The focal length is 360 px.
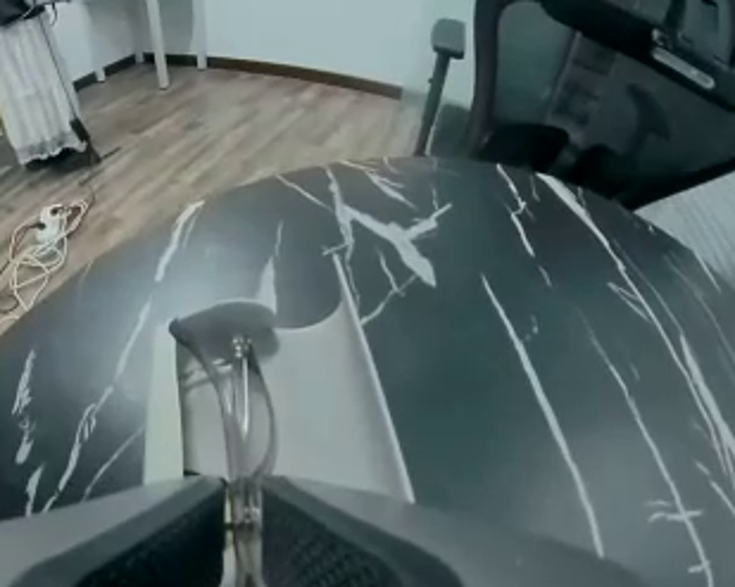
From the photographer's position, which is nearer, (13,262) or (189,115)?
(13,262)

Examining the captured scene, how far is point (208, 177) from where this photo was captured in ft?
4.74

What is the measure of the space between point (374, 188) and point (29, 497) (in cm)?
30.0

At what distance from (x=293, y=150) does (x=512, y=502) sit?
181.6 cm

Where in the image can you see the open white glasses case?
(350,400)

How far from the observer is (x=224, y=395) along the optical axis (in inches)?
5.88

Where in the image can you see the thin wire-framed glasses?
(236, 383)

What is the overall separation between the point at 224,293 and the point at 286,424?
0.279ft

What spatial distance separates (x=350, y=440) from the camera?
0.15m

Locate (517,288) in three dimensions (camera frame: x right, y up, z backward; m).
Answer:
(0.100, 0.003, -0.250)

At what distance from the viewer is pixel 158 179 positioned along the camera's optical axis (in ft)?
4.47

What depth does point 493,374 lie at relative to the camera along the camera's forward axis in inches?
7.92

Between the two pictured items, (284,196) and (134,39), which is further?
(134,39)

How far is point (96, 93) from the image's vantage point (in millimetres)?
1879

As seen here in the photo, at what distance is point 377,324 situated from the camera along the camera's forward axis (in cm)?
20.3

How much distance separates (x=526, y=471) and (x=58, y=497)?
0.707ft

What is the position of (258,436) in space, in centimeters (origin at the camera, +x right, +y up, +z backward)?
(-4.4, -6.2, -14.4)

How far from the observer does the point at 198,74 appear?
227.4 centimetres

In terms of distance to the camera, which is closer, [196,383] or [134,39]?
[196,383]

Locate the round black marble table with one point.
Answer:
(576, 364)
